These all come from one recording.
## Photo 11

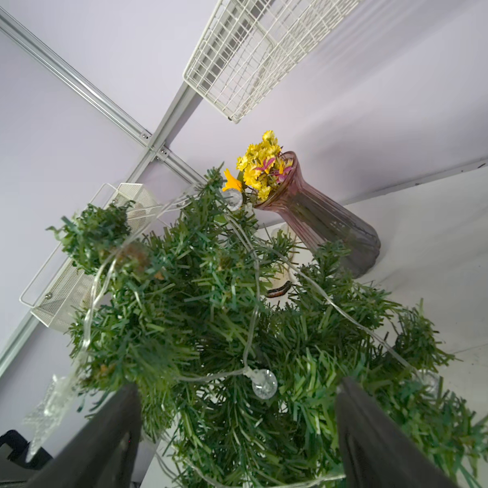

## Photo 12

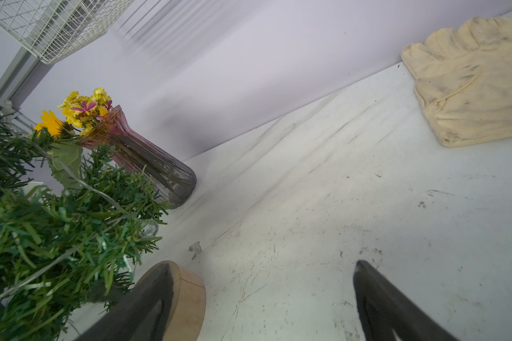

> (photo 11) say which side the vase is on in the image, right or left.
right
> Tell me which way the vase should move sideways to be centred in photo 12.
right
